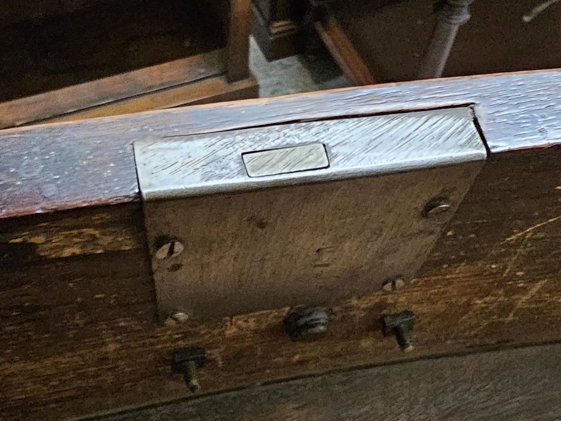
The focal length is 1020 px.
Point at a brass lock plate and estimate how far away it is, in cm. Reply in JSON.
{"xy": [301, 208], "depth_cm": 22.1}
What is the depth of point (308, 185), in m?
0.213
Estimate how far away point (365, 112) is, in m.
0.220
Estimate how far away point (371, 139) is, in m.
0.216
